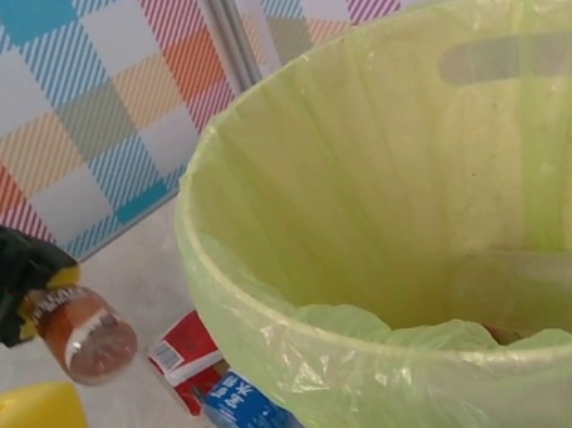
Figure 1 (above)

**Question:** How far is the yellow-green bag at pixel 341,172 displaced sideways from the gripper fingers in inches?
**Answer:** left by 0.6 inches

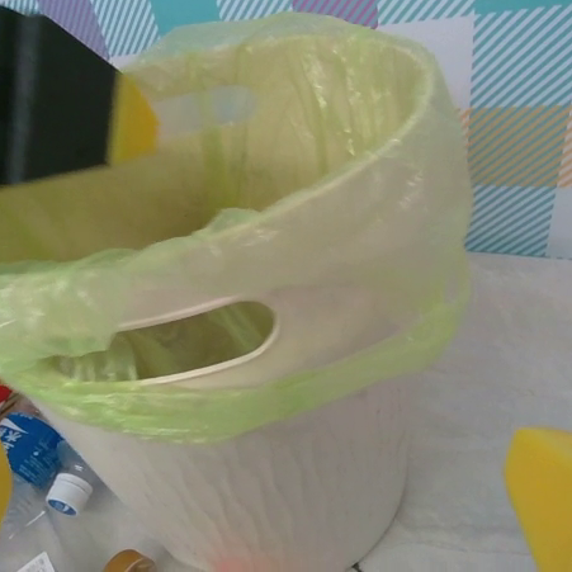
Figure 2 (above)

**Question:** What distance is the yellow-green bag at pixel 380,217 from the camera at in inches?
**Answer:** about 6.3 inches

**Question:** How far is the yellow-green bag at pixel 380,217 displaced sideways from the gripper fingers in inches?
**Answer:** right by 1.6 inches

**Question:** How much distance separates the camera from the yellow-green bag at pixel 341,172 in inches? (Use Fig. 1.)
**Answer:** about 14.3 inches

